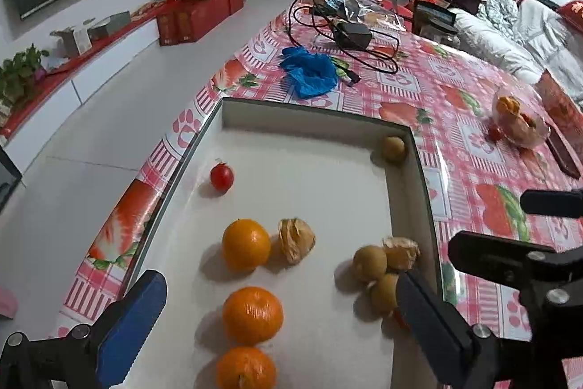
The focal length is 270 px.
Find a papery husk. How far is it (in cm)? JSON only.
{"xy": [296, 240], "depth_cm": 18.8}
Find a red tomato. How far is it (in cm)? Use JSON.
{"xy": [221, 177], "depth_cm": 23.2}
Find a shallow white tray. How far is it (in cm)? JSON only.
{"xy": [414, 176], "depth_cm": 23.4}
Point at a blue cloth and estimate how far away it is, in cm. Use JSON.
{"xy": [308, 71], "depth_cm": 37.4}
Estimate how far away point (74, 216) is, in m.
0.85
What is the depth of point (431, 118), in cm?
33.5
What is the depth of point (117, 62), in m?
1.41
